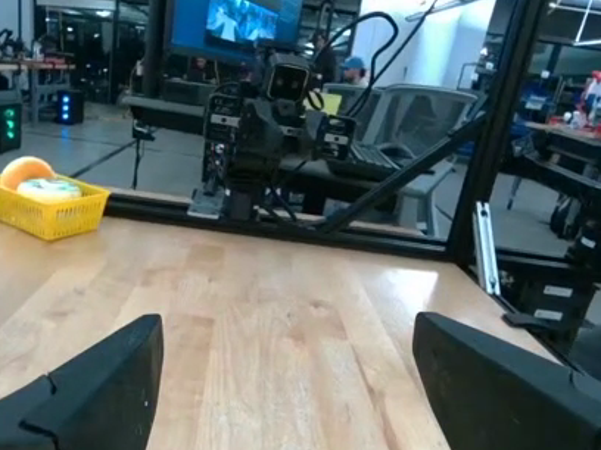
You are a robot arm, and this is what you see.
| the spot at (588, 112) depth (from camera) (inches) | 172.0 |
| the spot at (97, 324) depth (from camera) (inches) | 16.8 |
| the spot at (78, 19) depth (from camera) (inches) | 183.4 |
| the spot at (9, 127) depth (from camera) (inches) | 169.1 |
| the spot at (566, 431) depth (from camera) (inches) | 2.6 |
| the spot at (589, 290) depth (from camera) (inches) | 32.5 |
